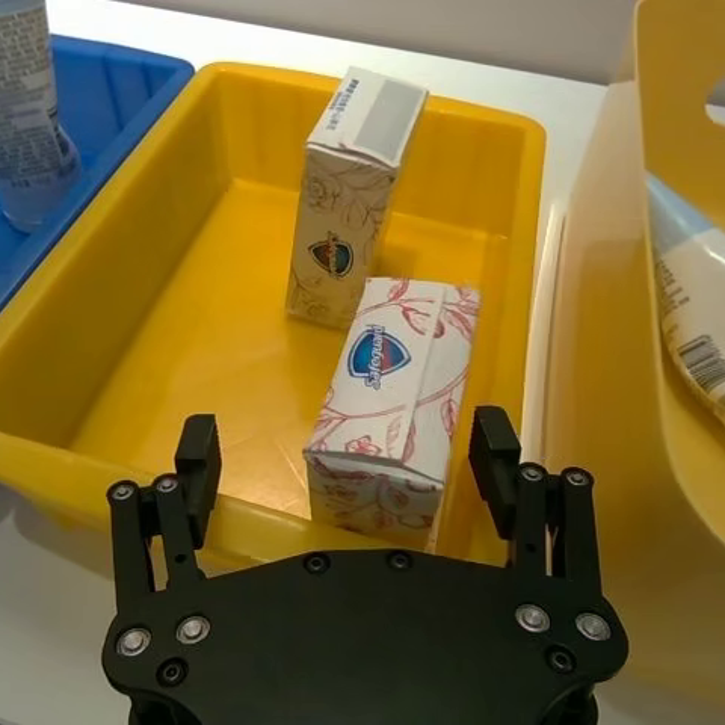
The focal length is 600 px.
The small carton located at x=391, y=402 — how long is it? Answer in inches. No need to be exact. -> Somewhere around 3 inches.
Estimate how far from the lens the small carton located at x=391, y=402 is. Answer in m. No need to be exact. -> Looks like 0.14 metres.
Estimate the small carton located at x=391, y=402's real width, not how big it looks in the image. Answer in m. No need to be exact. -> Roughly 0.03 metres.
